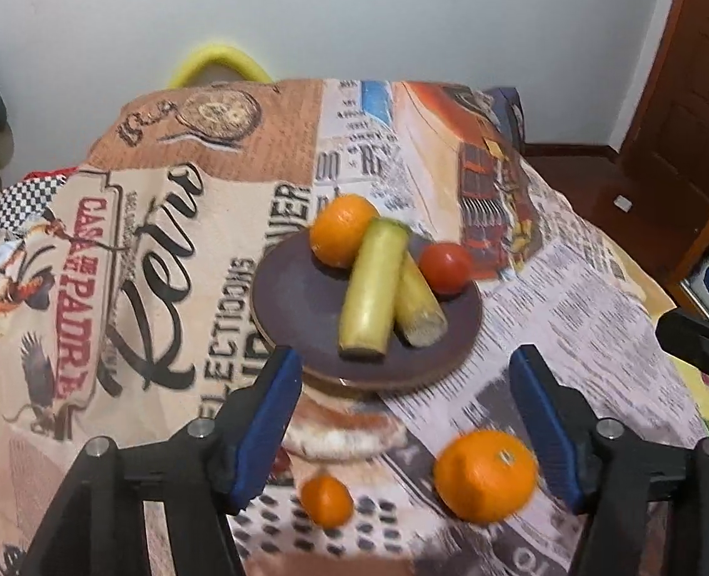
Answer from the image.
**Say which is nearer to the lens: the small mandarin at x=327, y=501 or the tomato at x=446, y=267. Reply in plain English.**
That's the small mandarin.

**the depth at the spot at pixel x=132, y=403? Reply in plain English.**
Its depth is about 24.6 centimeters.

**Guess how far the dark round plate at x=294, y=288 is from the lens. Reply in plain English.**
It's 32.7 centimeters away.

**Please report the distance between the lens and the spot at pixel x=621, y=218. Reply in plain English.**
147.4 centimeters.

